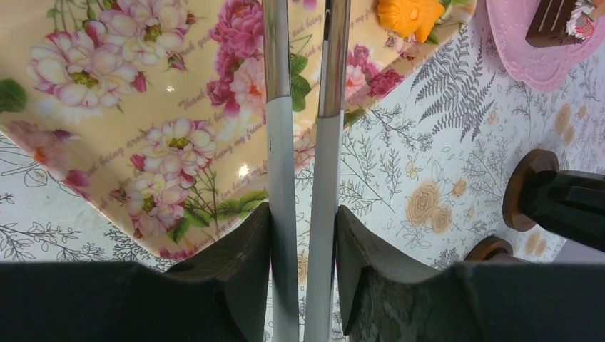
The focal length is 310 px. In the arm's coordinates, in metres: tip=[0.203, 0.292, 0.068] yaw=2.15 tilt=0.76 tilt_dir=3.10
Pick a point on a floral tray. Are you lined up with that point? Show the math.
Floral tray: at (133, 74)
Spot straight below the gripper: (263, 183)
Error right in the picture ≈ -0.064 m
Error up in the picture ≈ 0.065 m
Picture right, in the arm's axes = (cos(yaw), sin(yaw)) = (cos(2.15), sin(2.15)) = (-0.547, 0.837)
Picture up, in the arm's axes = (-sin(yaw), cos(yaw)) = (-0.837, -0.547)
Move = error right × picture right + error up × picture up = -0.064 × (-0.547, 0.837) + 0.065 × (-0.837, -0.547) = (-0.019, -0.089) m
New position = tip + move = (0.203, 0.292) + (-0.019, -0.089) = (0.184, 0.203) m
Length of the move = √((-0.019)² + (-0.089)²) = 0.091 m
Lined up (within 0.02 m)? 0.091 ≥ 0.02, so no
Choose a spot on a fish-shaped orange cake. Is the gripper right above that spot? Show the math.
Fish-shaped orange cake: at (408, 17)
Spot straight below the gripper: (263, 183)
Error right in the picture ≈ 0.105 m
Error up in the picture ≈ 0.104 m
Picture right, in the arm's axes = (cos(yaw), sin(yaw)) = (cos(2.15), sin(2.15)) = (-0.547, 0.837)
Picture up, in the arm's axes = (-sin(yaw), cos(yaw)) = (-0.837, -0.547)
Move = error right × picture right + error up × picture up = 0.105 × (-0.547, 0.837) + 0.104 × (-0.837, -0.547) = (-0.144, 0.031) m
New position = tip + move = (0.203, 0.292) + (-0.144, 0.031) = (0.059, 0.323) m
Length of the move = √((-0.144)² + 0.031²) = 0.147 m
Lined up (within 0.02 m)? 0.147 ≥ 0.02, so no
